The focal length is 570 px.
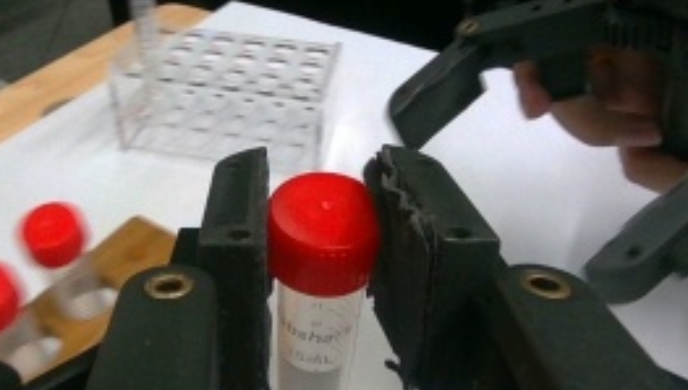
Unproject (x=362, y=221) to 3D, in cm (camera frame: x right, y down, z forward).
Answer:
(0.3, 0.4, 9.3)

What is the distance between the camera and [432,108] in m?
0.22

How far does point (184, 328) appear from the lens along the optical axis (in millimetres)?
61

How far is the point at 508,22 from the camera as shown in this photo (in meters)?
0.21

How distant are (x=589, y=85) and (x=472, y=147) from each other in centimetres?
23.2

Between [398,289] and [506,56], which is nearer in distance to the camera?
[398,289]

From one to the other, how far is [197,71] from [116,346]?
0.35 m

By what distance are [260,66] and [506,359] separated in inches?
13.80

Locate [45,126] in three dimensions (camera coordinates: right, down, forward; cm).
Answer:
(-24.2, -5.5, 43.3)

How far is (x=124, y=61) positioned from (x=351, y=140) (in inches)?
7.23

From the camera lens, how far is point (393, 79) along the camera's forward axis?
1.751 ft

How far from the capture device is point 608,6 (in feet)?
0.68

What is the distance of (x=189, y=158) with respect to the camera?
0.42 metres

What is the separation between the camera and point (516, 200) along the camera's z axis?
418mm

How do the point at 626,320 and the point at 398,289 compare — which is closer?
the point at 398,289

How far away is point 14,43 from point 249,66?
177.9 centimetres

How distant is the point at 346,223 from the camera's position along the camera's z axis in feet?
0.30

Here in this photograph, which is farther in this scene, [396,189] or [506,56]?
[506,56]

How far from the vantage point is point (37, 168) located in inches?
15.51

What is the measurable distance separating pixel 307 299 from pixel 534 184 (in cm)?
36.8

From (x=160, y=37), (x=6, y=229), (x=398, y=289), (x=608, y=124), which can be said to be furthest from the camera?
(x=160, y=37)

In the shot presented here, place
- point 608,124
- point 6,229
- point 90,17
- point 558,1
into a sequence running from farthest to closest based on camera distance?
point 90,17 → point 6,229 → point 608,124 → point 558,1

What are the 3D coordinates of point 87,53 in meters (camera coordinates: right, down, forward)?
(-0.272, -0.151, 0.571)
